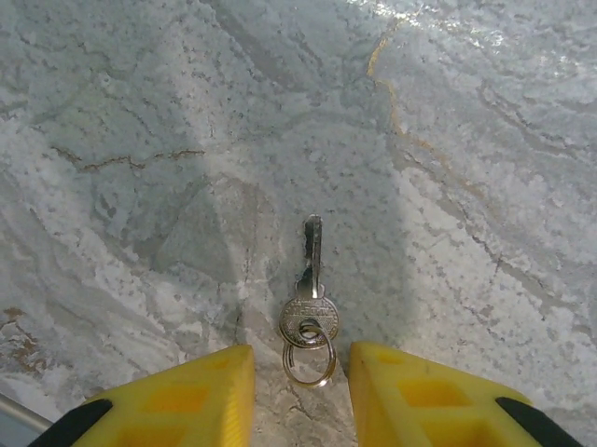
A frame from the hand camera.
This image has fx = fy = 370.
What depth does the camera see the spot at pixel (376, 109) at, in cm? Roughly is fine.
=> Its depth is about 9 centimetres.
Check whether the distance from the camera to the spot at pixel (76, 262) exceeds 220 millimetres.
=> No.
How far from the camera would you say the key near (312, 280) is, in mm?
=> Estimated at 96 millimetres.
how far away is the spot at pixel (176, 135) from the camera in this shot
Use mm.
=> I'd say 101 millimetres.
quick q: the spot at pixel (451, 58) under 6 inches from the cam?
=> Yes.
